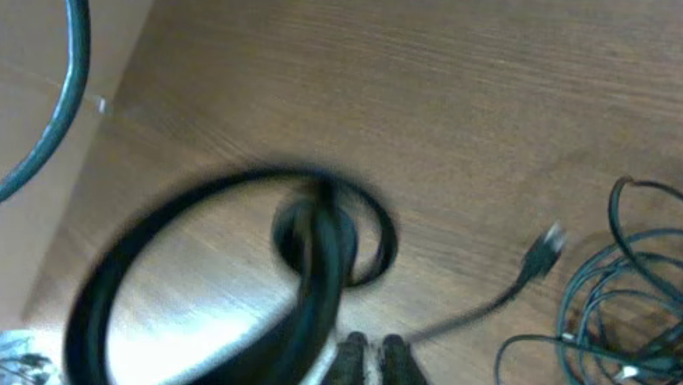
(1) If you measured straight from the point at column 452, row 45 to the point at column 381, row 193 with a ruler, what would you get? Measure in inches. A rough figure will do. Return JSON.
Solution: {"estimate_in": 6}
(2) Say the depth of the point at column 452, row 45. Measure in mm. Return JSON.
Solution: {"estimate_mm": 435}
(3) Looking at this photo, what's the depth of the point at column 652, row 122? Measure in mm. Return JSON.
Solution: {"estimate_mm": 321}
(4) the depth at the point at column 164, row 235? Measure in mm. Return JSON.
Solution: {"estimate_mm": 622}
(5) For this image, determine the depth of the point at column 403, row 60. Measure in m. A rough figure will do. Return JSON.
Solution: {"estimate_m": 0.46}
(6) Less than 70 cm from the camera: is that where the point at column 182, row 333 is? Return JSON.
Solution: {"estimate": true}
